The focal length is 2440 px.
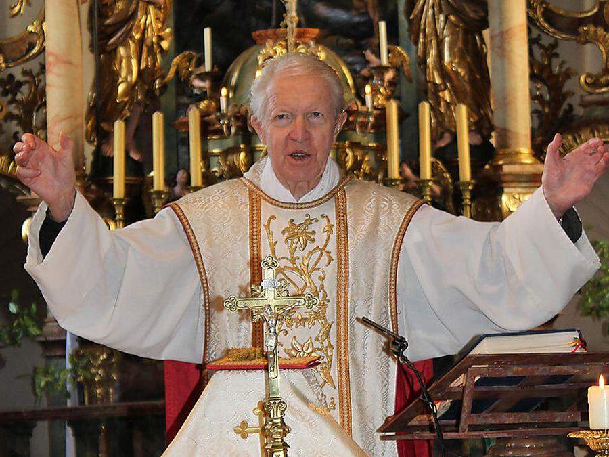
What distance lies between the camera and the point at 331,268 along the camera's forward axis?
7.81 metres

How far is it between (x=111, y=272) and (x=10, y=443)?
5552mm

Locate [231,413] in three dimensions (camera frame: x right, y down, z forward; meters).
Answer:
(-0.14, 0.35, 4.68)

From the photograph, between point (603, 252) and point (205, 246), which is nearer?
point (205, 246)

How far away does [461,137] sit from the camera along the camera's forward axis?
11605mm

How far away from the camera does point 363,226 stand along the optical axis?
789 cm

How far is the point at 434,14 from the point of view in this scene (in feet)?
43.7

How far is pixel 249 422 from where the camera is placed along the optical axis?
4.66 meters

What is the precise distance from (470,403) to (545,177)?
0.98 metres

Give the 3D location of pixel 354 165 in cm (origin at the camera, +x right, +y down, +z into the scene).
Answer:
(26, -33, 1276)

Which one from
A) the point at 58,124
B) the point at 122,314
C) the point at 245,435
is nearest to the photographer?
the point at 245,435

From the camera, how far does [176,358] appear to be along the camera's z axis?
7.64 metres

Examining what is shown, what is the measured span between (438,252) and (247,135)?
17.2ft

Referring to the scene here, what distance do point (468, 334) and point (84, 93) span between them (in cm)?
583

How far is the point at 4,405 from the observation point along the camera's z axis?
13018 mm

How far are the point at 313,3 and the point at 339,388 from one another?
6.44m

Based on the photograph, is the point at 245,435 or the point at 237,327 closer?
the point at 245,435

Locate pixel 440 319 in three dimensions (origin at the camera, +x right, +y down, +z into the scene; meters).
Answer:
(0.42, 0.28, 7.60)

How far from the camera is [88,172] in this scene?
42.7ft

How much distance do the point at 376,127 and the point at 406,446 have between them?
5586 millimetres

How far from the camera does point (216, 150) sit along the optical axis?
1282 centimetres

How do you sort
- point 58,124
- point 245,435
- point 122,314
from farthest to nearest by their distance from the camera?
1. point 58,124
2. point 122,314
3. point 245,435

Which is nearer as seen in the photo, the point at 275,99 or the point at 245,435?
the point at 245,435
